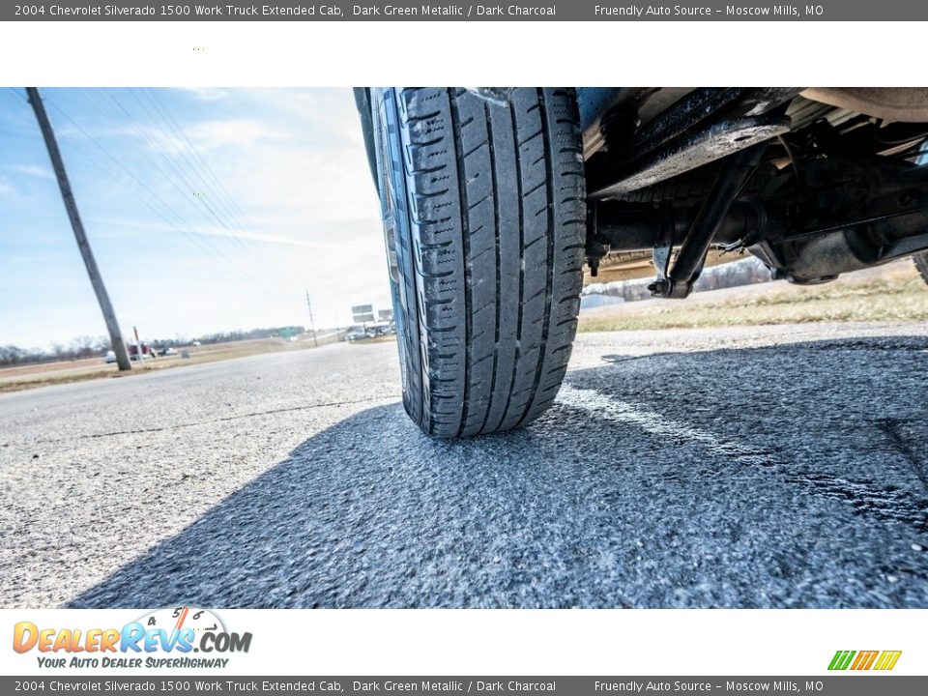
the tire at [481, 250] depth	33 in.
